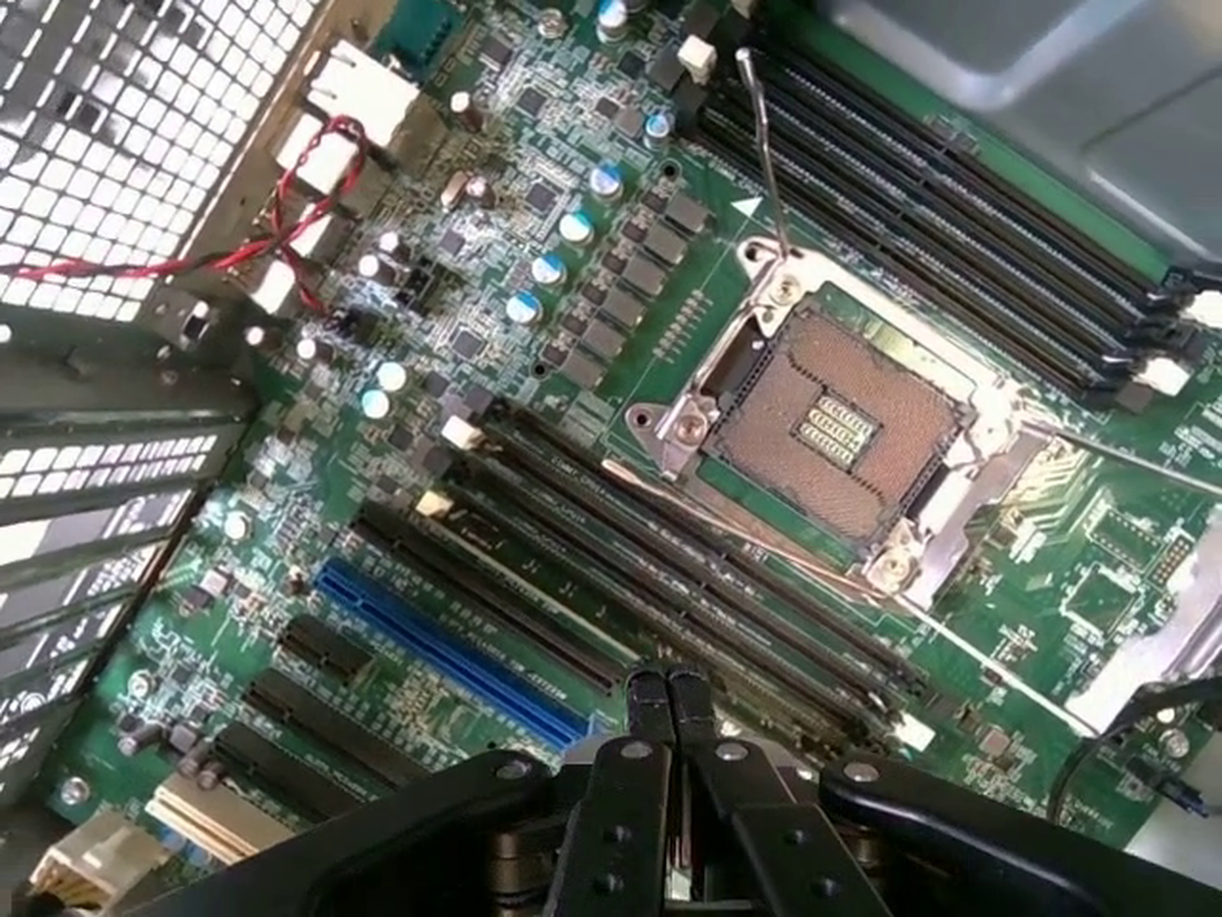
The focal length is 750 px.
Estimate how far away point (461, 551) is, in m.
0.220
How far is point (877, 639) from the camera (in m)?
0.217
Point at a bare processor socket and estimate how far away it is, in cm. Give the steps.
Pixel: (842, 413)
Edges: (753, 374), (922, 486)
Size in the image = sqrt((922 - 753)^2 + (486 - 374)^2) = 203 px
True size: about 5.7 cm
Distance from the camera = focal length * true size / size in the image = 750 * 5.7 / 203 = 21.1 cm
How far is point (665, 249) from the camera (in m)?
0.205
